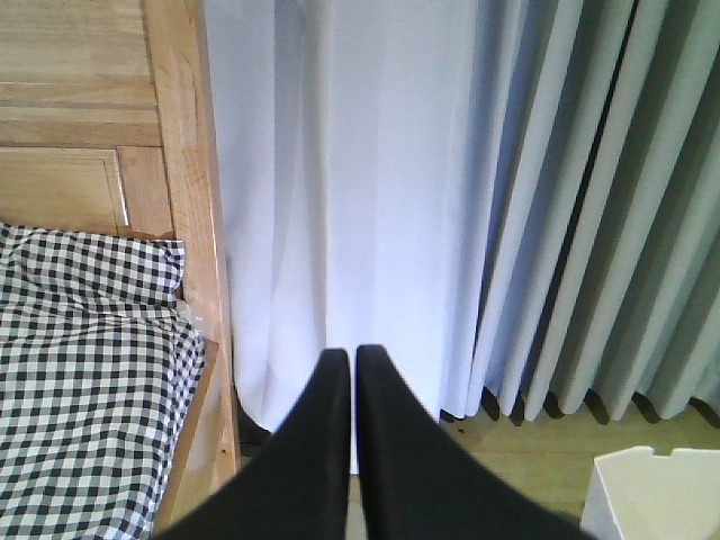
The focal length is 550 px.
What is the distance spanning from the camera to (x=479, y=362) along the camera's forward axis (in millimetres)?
1234

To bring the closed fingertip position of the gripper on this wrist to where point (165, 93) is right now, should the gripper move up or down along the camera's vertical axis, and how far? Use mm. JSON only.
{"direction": "up", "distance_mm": 233}

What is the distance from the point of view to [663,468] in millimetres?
708

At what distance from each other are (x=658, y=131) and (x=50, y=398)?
1036 millimetres

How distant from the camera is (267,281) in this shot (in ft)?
3.25

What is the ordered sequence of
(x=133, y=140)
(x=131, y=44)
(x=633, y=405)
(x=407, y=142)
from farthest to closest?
(x=633, y=405), (x=407, y=142), (x=133, y=140), (x=131, y=44)

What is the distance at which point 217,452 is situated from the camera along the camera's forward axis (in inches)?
41.05

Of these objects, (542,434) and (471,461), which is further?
(542,434)

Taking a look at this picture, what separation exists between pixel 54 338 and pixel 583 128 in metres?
0.89

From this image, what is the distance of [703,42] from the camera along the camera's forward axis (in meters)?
0.92

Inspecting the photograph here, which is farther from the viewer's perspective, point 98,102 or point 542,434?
point 542,434

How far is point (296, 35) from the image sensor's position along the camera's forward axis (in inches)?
33.22

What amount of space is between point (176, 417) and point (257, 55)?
0.55 meters

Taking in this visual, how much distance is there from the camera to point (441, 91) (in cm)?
86.7

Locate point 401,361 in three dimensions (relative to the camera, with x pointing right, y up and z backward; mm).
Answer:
(101, -218, -1049)

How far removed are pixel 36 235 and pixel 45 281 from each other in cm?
7.7

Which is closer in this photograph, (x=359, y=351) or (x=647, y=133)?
(x=359, y=351)

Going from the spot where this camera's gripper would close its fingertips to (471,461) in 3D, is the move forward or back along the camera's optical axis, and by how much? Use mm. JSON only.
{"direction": "back", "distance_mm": 46}

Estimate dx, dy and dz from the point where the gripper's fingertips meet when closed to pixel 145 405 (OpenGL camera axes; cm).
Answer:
(-23.4, -15.5, -52.9)

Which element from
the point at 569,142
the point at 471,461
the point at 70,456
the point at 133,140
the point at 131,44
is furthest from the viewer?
the point at 569,142

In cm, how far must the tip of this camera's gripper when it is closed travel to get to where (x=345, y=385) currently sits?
2.2

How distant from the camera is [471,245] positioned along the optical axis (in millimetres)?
1084

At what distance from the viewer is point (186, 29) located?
27.91 inches

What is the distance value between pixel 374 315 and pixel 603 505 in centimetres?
46.2

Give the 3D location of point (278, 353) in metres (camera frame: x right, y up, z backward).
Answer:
(-0.125, -0.195, -1.010)

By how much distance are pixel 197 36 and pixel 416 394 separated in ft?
2.41

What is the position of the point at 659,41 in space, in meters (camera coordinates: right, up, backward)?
(0.541, 0.356, -0.973)
